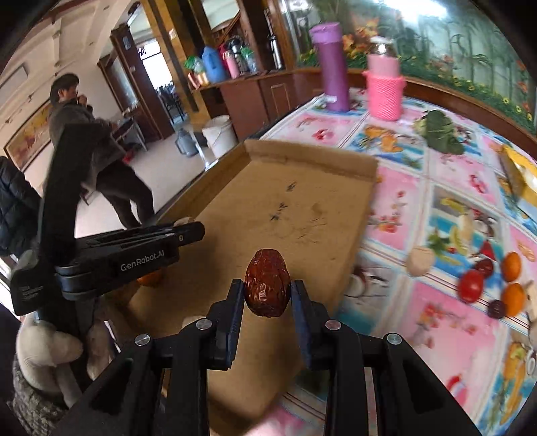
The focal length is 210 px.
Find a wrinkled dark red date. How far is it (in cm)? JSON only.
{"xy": [267, 280], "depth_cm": 11.5}
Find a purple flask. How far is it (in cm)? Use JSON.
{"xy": [332, 65], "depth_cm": 31.4}
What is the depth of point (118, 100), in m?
2.897
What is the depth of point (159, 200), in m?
1.783
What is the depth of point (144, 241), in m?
0.117
